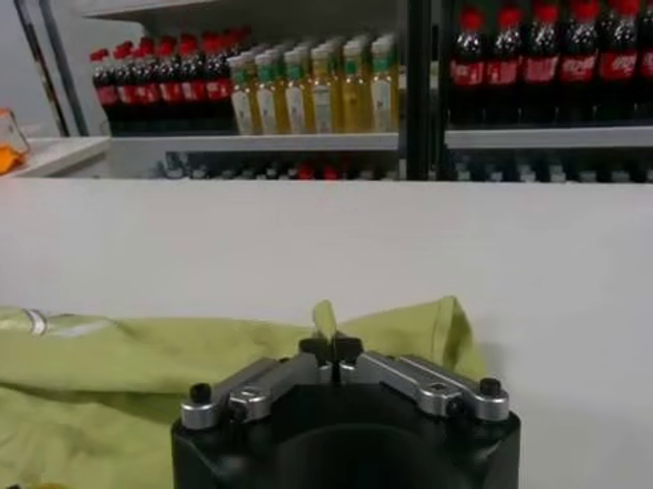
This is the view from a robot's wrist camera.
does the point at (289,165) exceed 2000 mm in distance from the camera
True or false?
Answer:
false
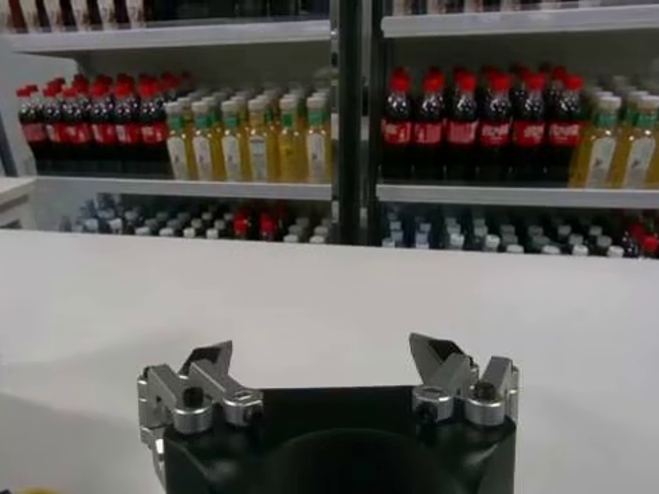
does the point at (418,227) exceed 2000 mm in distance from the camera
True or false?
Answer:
false
